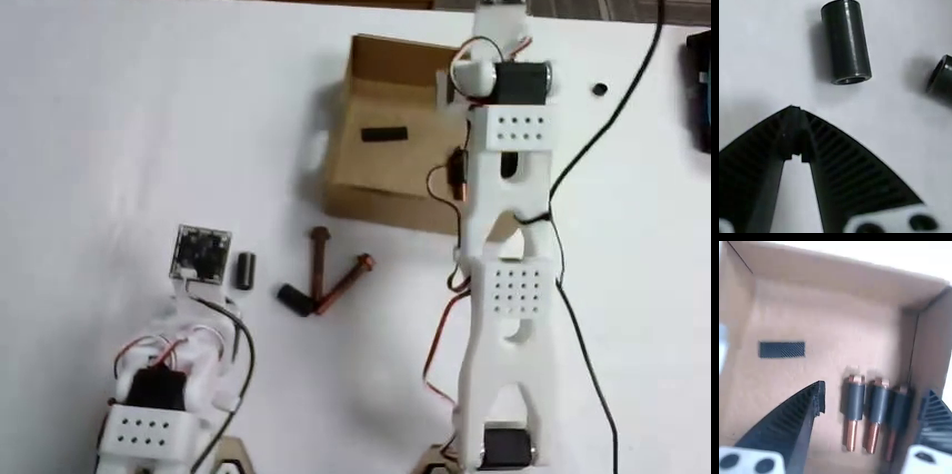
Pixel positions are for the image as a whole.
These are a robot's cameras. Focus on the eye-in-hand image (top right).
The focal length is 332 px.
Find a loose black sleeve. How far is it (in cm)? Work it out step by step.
Position in the image: (846, 42)
Endpoints: (828, 44), (865, 38)
Size in the image = √((865 - 828)² + (44 - 38)²) = 37 px
True size ≈ 1.7 cm
Distance = focal length × true size / size in the image = 332 × 1.7 / 37 = 15.3 cm
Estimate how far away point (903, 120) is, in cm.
15.2
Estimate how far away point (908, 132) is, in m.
0.151
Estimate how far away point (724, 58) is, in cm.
16.6
